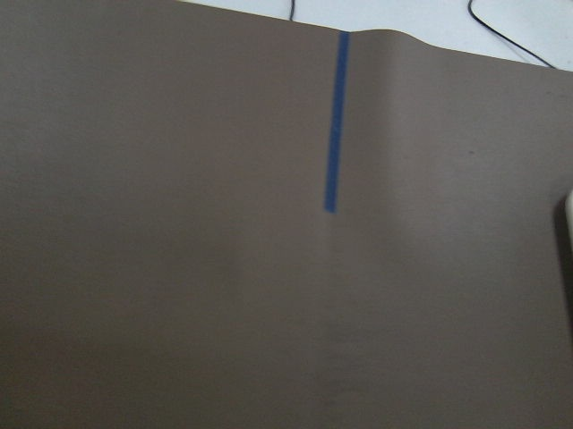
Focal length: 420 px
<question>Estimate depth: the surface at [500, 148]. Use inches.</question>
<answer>14.1 inches</answer>
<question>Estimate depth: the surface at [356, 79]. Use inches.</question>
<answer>14.2 inches</answer>
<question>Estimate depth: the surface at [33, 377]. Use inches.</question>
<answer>9.8 inches</answer>
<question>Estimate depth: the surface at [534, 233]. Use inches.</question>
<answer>13.2 inches</answer>
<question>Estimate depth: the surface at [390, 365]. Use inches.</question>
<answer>11.1 inches</answer>
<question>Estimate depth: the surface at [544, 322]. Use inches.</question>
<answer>12.2 inches</answer>
